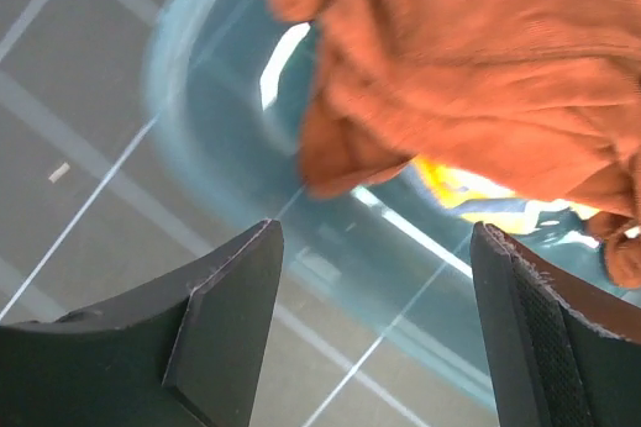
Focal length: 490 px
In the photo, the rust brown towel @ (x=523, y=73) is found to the right of the gripper.
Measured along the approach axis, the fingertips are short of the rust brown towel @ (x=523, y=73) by 10.2cm.
